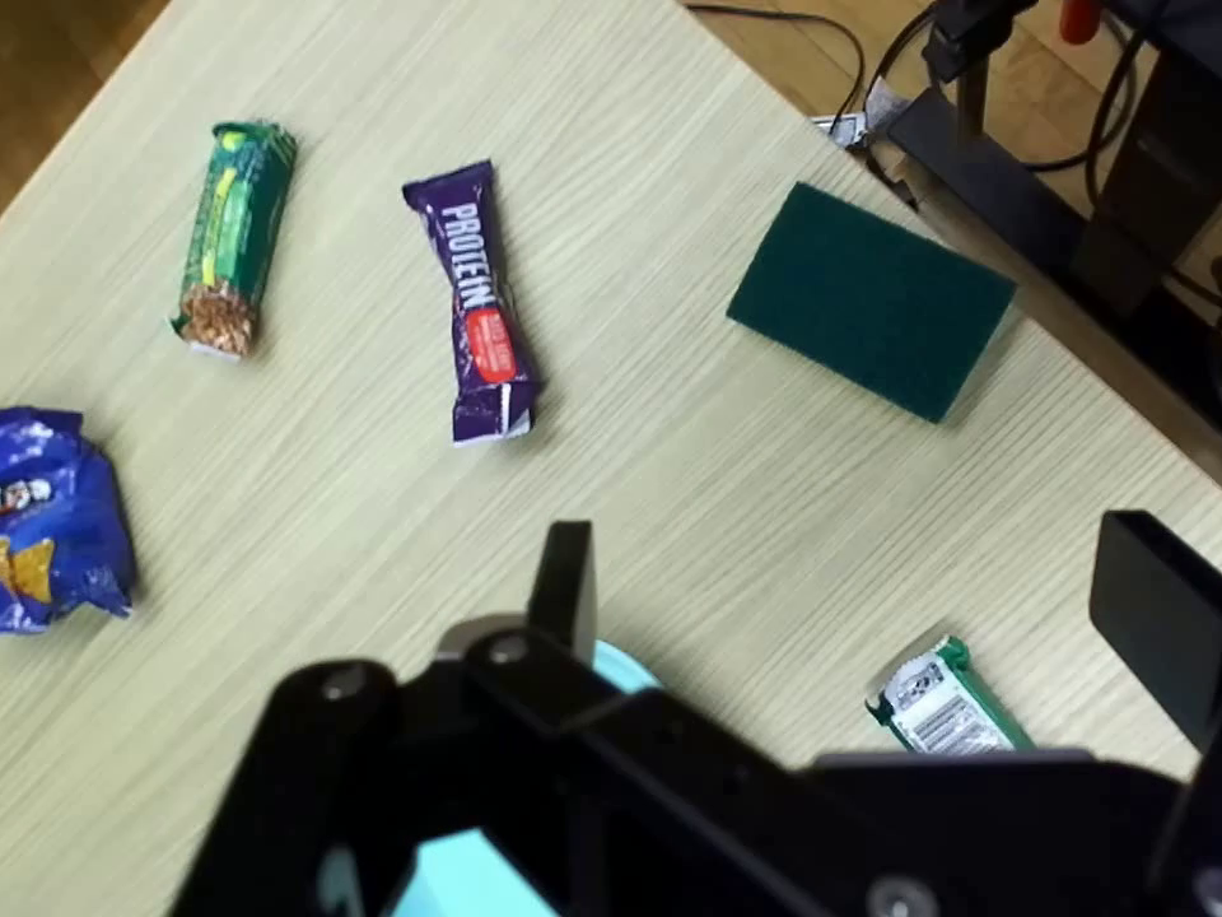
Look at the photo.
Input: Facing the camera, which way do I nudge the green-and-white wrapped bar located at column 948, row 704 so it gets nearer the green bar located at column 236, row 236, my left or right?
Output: Right
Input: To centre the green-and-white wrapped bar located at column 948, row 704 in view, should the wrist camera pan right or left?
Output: Right
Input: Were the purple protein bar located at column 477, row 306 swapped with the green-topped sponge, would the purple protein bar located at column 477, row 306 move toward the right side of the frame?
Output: Yes
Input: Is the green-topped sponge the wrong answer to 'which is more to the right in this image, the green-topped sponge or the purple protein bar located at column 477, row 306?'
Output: No
